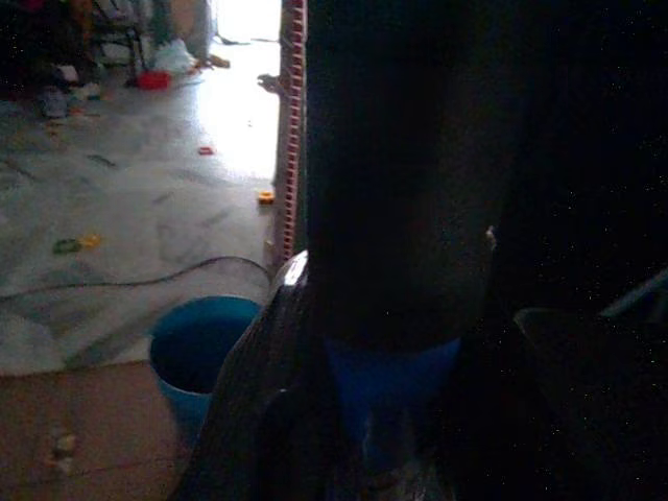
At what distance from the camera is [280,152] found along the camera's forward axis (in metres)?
0.976

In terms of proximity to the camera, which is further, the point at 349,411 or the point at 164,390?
the point at 164,390

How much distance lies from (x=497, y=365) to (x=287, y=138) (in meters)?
0.834

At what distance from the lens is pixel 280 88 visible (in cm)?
90.1

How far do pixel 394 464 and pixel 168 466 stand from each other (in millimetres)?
955

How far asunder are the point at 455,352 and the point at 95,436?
1052 millimetres

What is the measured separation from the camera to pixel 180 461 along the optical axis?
2.857 ft

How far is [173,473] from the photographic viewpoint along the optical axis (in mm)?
852

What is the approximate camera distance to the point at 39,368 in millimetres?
1011

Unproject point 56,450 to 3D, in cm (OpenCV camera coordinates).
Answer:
(-55.8, 41.2, 86.5)

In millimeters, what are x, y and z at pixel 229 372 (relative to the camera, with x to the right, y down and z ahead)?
(-16, 19, 65)

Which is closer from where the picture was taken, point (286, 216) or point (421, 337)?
point (421, 337)

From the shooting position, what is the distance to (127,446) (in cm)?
88.6

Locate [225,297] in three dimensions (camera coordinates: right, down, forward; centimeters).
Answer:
(-22.6, 10.9, 89.9)

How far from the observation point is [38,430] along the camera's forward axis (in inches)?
35.35

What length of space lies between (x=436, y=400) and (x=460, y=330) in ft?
0.049

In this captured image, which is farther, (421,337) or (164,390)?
(164,390)

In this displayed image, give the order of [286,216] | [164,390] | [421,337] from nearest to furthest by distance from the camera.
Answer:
[421,337]
[164,390]
[286,216]

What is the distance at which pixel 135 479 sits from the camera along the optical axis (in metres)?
0.837

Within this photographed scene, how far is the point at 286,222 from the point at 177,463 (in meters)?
0.543

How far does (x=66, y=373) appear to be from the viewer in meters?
1.010

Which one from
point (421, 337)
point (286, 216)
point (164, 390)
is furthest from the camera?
point (286, 216)

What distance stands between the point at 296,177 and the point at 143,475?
2.191ft
